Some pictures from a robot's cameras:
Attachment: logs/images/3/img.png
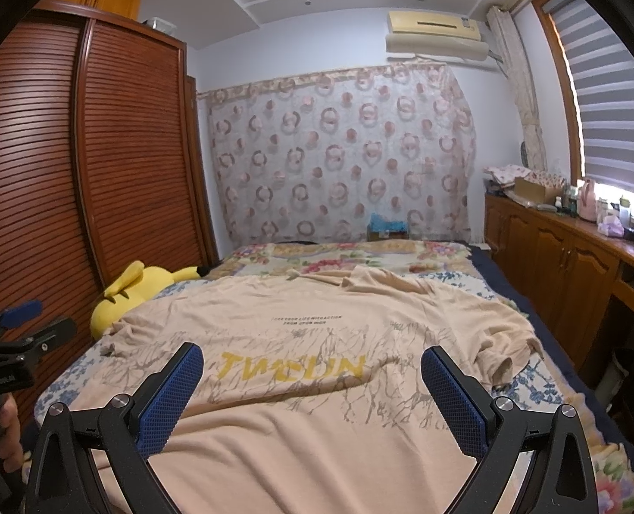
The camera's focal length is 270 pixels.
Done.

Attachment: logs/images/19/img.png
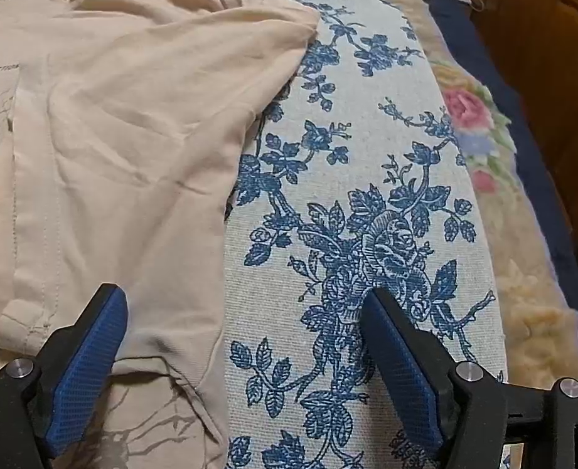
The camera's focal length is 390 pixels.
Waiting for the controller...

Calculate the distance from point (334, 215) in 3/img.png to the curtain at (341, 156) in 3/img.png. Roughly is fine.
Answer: The real-world distance between point (334, 215) in 3/img.png and the curtain at (341, 156) in 3/img.png is approximately 0.5 m.
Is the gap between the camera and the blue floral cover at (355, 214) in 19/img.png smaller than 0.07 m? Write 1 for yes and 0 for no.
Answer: 0
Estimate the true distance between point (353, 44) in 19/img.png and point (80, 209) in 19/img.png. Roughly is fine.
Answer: The vector from point (353, 44) in 19/img.png to point (80, 209) in 19/img.png has a length of 0.2 m.
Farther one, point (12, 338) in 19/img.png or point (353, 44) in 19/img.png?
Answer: When point (12, 338) in 19/img.png and point (353, 44) in 19/img.png are compared by camera distance, the farther is point (353, 44) in 19/img.png.
